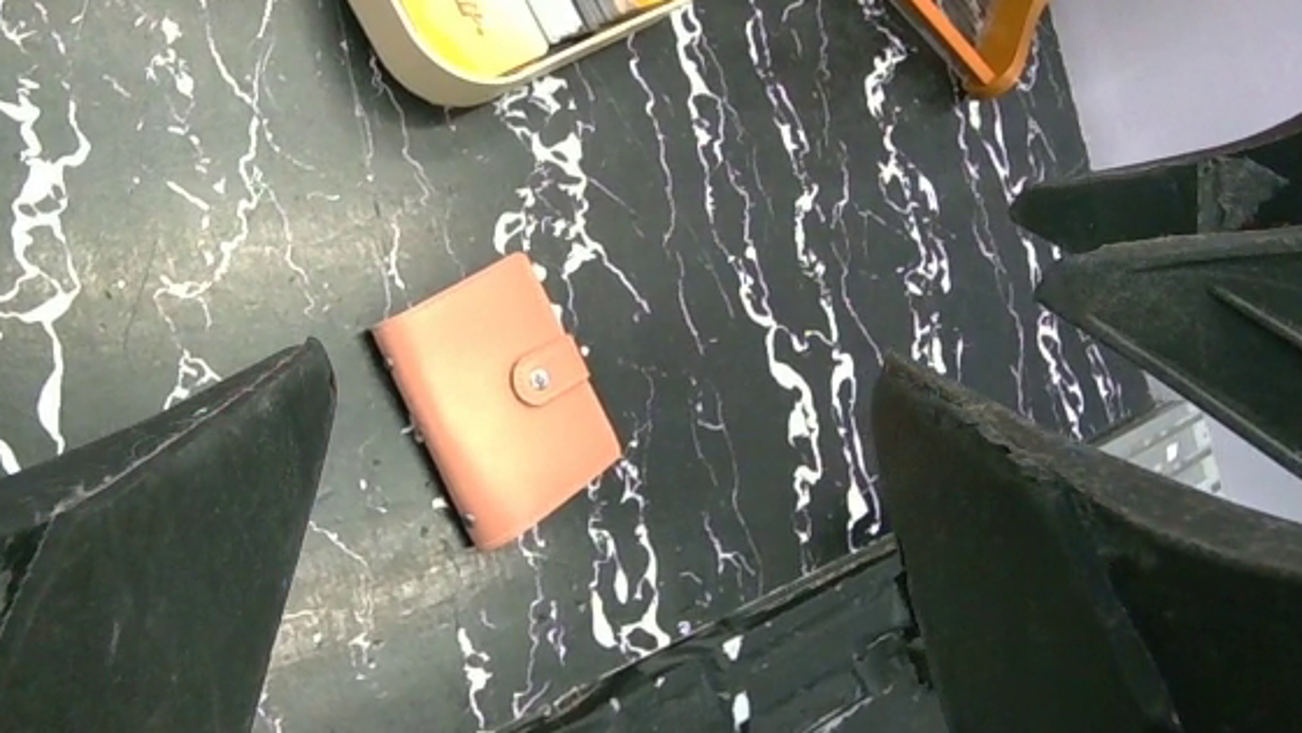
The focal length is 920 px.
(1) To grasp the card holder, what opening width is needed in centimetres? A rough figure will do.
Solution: roughly 8cm
